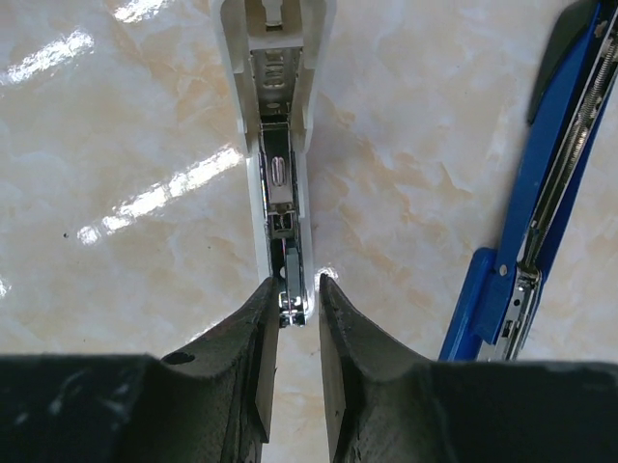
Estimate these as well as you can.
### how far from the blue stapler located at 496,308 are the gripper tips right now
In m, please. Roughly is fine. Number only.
0.12

